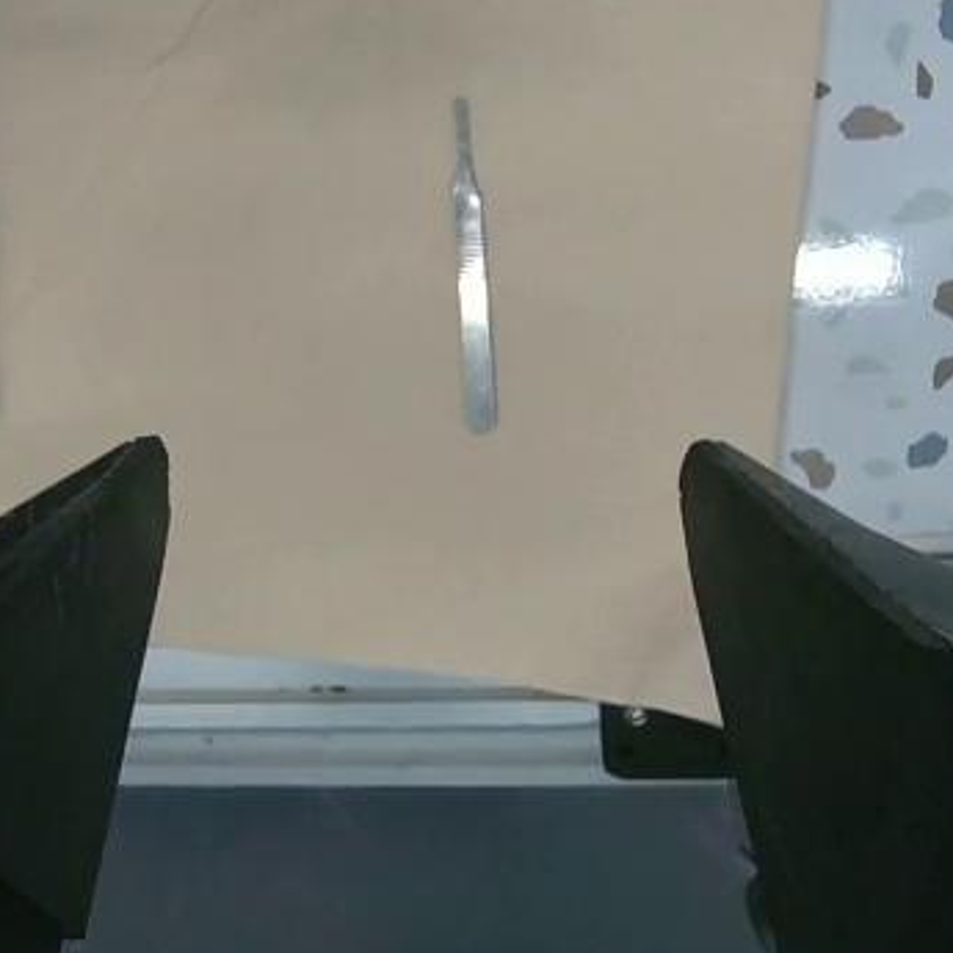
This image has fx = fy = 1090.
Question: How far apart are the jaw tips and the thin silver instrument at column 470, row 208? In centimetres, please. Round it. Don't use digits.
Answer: twenty-five centimetres

